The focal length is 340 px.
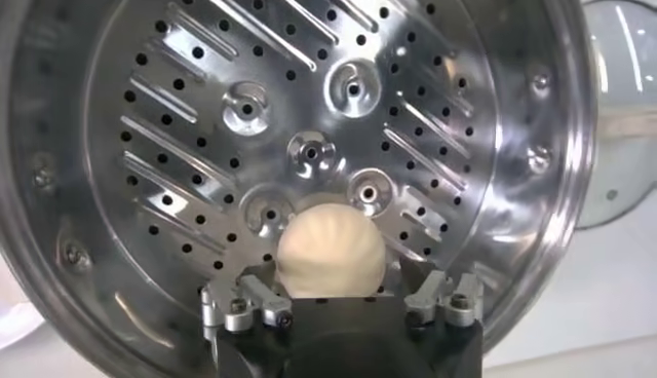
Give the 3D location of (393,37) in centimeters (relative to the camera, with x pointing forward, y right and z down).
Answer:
(22.9, 4.3, -10.7)

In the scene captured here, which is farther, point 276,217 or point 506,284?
point 276,217

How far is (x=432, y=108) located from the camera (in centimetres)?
24.6

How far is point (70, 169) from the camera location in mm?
191

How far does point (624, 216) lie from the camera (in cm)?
47.0

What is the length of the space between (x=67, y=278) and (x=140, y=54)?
132 millimetres

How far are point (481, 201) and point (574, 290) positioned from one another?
35.8cm

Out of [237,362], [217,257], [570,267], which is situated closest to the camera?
[237,362]

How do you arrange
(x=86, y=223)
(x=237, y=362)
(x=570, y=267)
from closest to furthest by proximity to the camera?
(x=237, y=362) < (x=86, y=223) < (x=570, y=267)

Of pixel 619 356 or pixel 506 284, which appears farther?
pixel 619 356

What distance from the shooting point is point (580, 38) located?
0.562 ft

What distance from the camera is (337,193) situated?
0.807 ft

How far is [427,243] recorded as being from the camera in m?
0.272

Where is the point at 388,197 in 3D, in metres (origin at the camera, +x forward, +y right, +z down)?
(0.254, 0.043, 0.002)

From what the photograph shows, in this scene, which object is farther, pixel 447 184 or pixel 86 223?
pixel 447 184

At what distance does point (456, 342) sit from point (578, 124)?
0.135 m

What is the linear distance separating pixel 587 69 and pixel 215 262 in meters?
0.255

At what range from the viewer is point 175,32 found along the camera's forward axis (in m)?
0.204

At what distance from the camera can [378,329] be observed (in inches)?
5.67

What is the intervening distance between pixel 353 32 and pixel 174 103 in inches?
4.93

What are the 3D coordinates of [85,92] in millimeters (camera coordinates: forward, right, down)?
(193, -142, -59)

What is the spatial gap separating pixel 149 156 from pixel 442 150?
0.678 feet

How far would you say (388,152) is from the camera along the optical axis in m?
0.246
